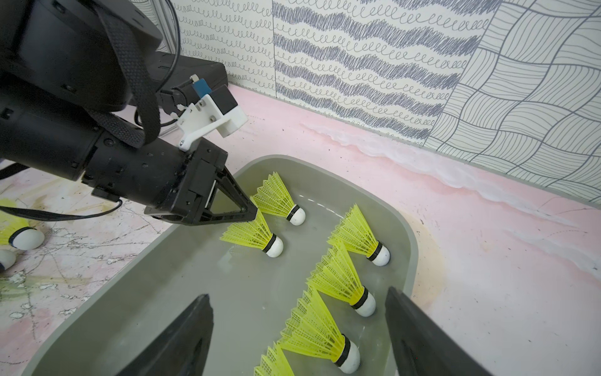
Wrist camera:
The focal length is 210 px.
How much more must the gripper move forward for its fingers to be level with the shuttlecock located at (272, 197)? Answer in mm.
202 mm

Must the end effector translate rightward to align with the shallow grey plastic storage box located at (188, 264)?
no

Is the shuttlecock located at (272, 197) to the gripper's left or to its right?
left

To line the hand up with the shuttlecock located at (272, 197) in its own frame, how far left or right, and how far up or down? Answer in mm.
left by 39 mm and down by 65 mm

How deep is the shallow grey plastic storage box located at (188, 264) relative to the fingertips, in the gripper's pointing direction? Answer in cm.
14.0 cm

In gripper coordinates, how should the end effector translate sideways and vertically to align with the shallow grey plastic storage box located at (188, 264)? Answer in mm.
left by 145 mm and down by 124 mm

